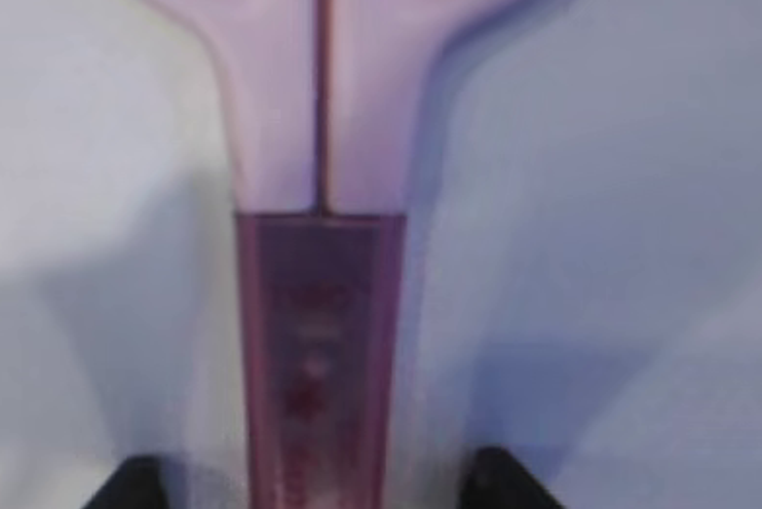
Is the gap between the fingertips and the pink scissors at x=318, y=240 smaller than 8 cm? yes
